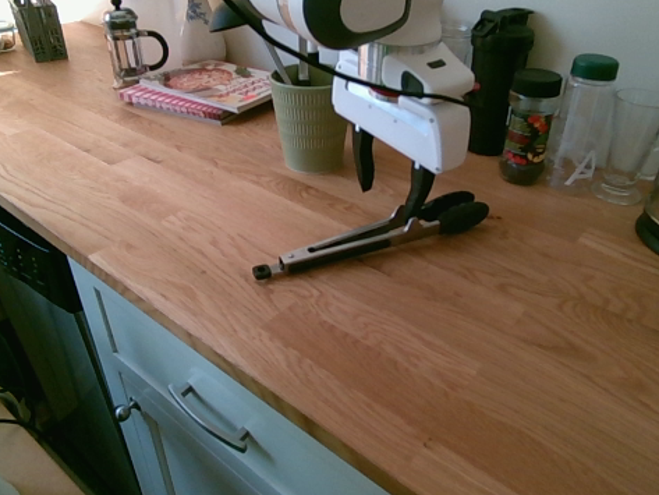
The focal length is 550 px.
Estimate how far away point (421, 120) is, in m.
0.581
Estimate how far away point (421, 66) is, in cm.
55.0
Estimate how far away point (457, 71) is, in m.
0.555
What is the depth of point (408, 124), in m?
0.596
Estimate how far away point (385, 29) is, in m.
0.502
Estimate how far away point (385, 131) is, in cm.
63.4
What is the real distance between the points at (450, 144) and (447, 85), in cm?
6.0
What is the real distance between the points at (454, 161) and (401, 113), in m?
0.080
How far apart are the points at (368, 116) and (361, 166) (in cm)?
8.2
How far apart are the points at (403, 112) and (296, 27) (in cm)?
15.6
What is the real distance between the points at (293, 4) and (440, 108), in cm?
17.4
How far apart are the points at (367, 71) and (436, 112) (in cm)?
9.1
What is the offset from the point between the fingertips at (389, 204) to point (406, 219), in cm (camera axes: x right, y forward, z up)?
1.7, -3.8, -1.9
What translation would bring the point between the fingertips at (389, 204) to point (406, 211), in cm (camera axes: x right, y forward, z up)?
1.6, -4.3, -0.9
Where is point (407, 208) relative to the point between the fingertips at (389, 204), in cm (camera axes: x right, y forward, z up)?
1.8, -4.8, -0.6
